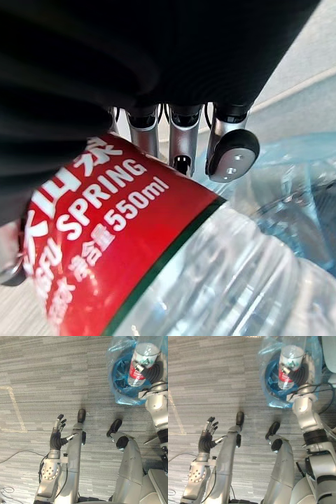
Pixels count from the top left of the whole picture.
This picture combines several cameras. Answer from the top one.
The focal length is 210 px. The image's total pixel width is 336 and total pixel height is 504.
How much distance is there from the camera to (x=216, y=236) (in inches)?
2.61

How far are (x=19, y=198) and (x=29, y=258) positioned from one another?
23mm

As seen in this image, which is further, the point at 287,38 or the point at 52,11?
the point at 287,38

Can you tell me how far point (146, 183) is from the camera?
0.08 meters

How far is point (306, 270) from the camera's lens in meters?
0.07

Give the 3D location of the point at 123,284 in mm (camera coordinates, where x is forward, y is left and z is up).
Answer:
(59, 13, -33)

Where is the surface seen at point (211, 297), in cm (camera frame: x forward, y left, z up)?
(6.0, -1.2, -3.8)

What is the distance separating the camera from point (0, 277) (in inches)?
3.30

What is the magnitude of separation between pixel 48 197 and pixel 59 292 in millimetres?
31

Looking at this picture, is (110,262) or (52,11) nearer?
(52,11)

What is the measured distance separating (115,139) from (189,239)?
0.169ft

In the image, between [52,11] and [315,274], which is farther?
[315,274]

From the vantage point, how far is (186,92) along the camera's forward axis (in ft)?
0.25

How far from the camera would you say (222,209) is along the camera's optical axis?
0.239 ft

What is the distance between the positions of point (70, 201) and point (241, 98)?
0.07 meters

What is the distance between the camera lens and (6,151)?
53mm

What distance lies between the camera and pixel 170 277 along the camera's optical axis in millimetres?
60

